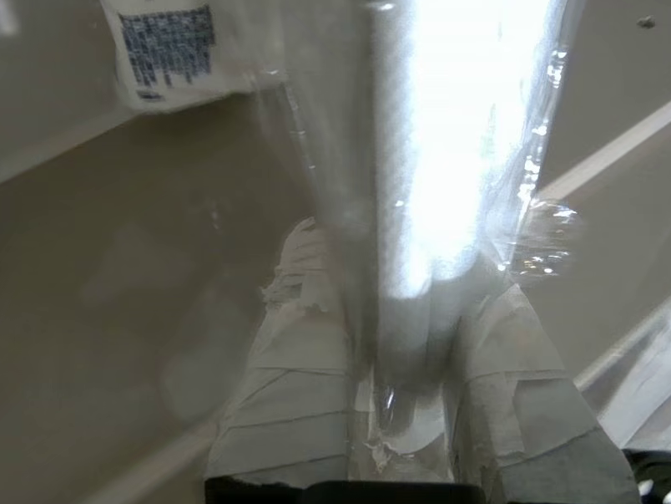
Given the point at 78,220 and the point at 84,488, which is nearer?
the point at 84,488

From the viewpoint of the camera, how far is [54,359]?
0.570 ft

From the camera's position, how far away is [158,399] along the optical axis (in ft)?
0.54

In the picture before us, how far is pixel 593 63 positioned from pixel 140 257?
194mm

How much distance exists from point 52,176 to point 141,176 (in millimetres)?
37

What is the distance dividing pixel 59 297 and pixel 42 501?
0.220ft

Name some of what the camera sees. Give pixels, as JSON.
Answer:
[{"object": "slippers", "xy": [451, 122]}]

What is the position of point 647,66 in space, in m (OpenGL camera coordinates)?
(0.126, 0.075, -0.215)

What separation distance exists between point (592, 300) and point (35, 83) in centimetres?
21.7

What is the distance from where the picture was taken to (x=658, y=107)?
0.660 feet

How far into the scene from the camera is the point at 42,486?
5.94 inches

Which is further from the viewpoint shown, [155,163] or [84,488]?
[155,163]

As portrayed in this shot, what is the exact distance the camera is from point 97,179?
219 millimetres

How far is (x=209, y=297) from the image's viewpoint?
0.18m

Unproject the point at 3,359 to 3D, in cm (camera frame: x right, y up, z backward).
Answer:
(-10.7, -3.5, -17.5)

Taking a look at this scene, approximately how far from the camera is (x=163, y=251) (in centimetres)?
19.7

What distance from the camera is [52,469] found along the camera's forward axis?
15.3cm
